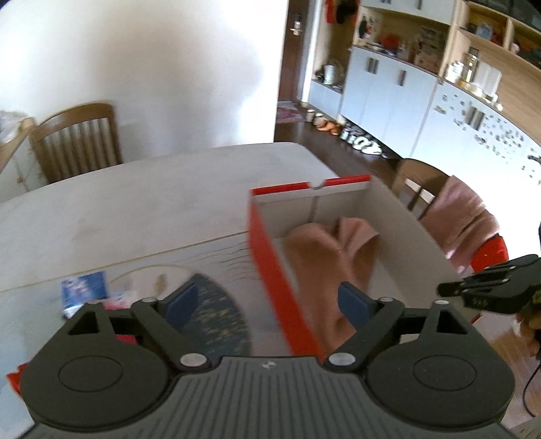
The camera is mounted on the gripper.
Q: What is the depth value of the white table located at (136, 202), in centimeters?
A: 45.1
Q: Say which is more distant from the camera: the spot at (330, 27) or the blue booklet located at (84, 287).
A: spot at (330, 27)
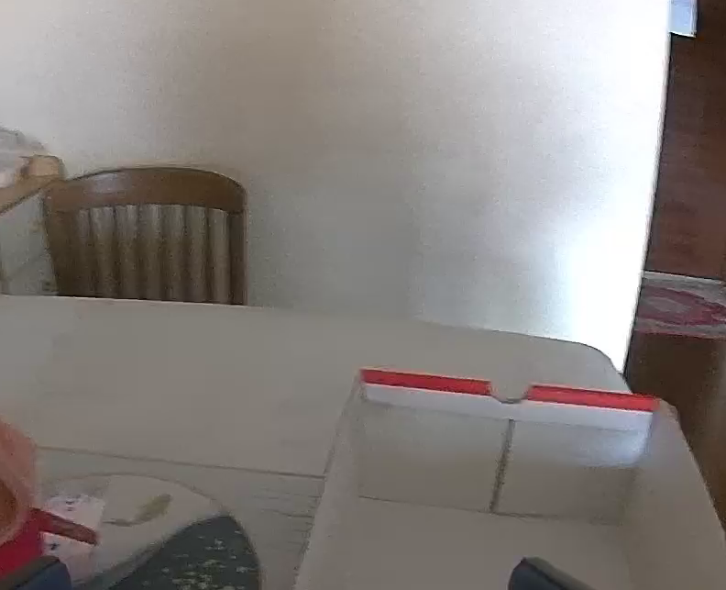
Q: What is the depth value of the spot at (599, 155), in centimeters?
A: 136.0
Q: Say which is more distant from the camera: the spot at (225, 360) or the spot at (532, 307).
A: spot at (532, 307)
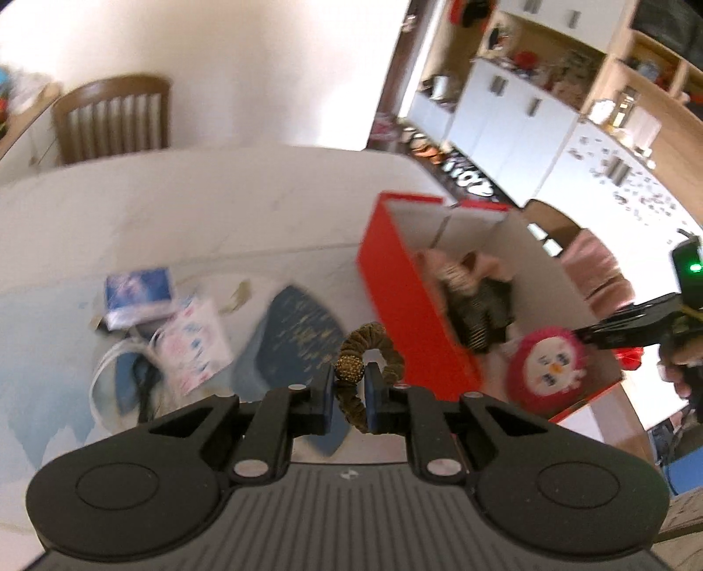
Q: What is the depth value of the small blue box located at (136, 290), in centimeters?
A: 28.0
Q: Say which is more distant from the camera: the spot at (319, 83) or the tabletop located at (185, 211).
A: spot at (319, 83)
